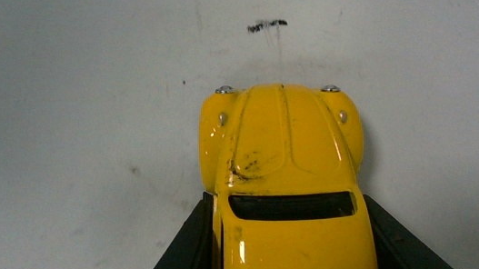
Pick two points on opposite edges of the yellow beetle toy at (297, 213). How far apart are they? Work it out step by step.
Physical size ≈ 3.6 cm
Endpoints: (213, 217), (366, 210)
Apparent size = √((366 - 213)² + (217 - 210)²) = 153 px
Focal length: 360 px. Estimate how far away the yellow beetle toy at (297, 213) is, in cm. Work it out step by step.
Depth = focal length × physical size / apparent size = 360 × 3.6 / 153 = 8.5 cm
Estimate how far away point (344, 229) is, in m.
0.081
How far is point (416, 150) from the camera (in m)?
0.128
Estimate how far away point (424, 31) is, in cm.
14.0
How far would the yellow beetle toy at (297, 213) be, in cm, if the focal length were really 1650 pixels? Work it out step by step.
Depth = focal length × physical size / apparent size = 1650 × 3.6 / 153 = 38.8 cm
